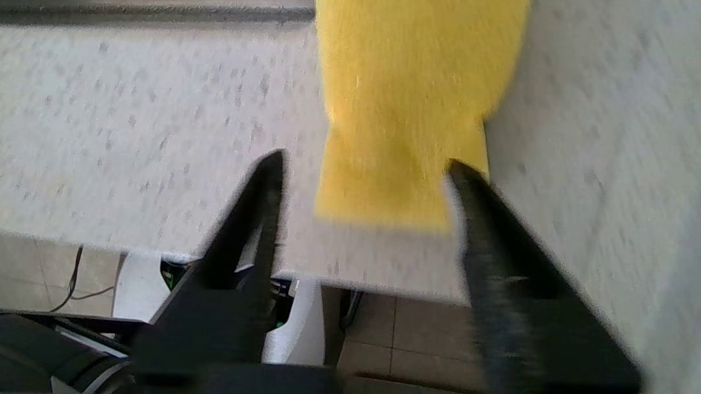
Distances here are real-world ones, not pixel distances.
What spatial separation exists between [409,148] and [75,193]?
0.157 meters

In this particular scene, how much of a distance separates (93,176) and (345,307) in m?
1.116

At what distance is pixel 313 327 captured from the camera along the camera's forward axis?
3.758 ft

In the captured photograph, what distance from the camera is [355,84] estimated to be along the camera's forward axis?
142 mm

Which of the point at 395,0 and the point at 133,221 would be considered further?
the point at 133,221

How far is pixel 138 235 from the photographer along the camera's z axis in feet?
0.638

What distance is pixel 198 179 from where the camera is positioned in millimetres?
181

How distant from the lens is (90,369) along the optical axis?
431mm

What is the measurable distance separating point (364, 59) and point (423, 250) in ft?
0.269

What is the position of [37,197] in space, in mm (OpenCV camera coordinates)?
(-152, 0, 195)

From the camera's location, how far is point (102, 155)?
18.5cm

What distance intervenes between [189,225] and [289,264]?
49 mm

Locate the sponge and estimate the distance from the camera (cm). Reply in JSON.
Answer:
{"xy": [418, 66], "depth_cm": 13.9}

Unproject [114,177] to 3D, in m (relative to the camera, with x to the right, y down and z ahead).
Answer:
(-0.108, -0.009, 0.186)

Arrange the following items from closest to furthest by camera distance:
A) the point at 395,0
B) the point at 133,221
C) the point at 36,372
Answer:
1. the point at 395,0
2. the point at 133,221
3. the point at 36,372

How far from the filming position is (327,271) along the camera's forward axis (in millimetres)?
187

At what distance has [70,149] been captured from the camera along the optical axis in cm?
18.7
